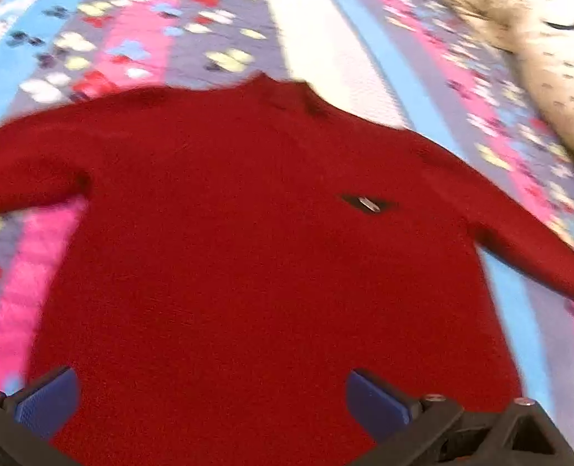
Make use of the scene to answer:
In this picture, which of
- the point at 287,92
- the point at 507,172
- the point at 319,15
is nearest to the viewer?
the point at 287,92

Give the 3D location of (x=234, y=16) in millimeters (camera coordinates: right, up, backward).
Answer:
(-92, 453, -773)

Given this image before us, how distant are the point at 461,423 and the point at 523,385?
1.313 ft

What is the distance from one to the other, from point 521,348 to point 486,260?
129 millimetres

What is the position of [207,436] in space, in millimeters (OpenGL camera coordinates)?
(-57, -155, -284)

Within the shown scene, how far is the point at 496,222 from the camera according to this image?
534 millimetres

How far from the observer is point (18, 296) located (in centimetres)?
30.9

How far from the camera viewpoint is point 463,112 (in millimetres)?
807

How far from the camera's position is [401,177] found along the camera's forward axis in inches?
21.21

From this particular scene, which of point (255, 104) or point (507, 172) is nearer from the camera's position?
point (255, 104)

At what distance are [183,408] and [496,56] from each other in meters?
1.459

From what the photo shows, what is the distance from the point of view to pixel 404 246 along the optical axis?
0.465 meters

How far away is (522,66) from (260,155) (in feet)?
3.511

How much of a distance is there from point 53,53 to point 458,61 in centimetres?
100.4

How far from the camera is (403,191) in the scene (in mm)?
522

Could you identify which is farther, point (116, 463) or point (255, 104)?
point (255, 104)

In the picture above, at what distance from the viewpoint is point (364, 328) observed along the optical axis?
385 millimetres

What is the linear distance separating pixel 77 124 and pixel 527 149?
90.4 cm

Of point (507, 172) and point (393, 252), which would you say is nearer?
point (393, 252)

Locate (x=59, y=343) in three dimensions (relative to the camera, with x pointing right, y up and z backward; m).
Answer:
(-0.179, -0.087, -0.284)

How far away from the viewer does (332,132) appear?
1.821ft

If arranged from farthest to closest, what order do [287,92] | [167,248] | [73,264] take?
1. [287,92]
2. [167,248]
3. [73,264]

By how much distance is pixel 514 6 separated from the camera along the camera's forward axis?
42.97 inches
